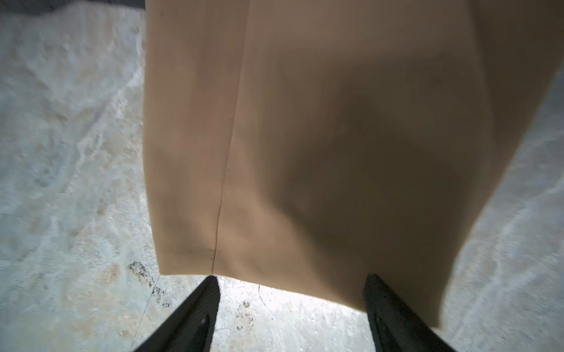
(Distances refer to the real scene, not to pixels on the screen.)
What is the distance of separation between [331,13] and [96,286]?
308 mm

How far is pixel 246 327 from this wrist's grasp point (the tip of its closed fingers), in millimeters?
118

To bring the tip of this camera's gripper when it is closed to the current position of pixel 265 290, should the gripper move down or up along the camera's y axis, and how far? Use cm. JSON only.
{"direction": "down", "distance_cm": 4.3}

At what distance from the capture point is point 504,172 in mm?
134

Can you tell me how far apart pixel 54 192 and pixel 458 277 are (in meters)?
0.37

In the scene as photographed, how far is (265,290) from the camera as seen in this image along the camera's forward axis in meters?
0.17

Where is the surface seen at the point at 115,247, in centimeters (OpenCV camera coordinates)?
(-16.7, 6.7, 19.6)

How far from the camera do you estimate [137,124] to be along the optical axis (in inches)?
7.17

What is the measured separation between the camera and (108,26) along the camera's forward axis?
0.591ft

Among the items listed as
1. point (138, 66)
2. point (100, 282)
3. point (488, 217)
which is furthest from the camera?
point (100, 282)

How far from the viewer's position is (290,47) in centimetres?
12.1

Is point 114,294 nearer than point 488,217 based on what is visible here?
No

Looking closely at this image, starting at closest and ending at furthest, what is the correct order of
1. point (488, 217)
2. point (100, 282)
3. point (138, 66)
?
point (488, 217) < point (138, 66) < point (100, 282)

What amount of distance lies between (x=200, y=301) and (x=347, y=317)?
0.433ft

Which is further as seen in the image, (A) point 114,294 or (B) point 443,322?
(A) point 114,294

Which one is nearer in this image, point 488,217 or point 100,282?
point 488,217

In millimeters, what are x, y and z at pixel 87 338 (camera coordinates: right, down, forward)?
(-207, 162, 209)

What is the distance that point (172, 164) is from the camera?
0.532 feet

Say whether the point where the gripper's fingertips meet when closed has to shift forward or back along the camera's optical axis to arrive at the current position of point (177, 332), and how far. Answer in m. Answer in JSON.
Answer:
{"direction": "back", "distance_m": 0.029}

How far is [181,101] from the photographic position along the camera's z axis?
15.0 cm

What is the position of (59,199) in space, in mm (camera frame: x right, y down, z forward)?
(-231, 23, 203)

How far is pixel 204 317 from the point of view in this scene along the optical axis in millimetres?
84

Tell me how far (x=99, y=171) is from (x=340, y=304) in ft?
0.82

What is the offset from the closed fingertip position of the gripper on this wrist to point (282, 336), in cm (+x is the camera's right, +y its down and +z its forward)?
(-0.1, 8.0, 7.7)

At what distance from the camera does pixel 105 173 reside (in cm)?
19.2

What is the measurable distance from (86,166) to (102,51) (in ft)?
0.34

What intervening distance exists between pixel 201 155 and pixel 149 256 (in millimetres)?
115
